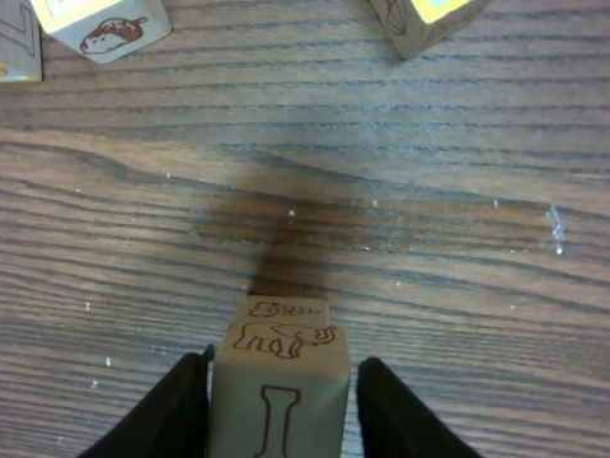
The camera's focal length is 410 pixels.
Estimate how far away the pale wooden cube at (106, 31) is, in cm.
12.9
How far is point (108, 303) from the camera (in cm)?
15.5
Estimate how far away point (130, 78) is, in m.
0.15
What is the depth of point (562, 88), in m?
0.14
